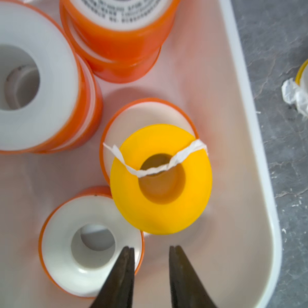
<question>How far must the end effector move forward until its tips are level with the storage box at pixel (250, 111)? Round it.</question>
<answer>2 cm</answer>
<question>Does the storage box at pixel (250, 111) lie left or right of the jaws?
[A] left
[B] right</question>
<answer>B</answer>
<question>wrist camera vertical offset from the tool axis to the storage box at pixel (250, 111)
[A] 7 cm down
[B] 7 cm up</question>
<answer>B</answer>
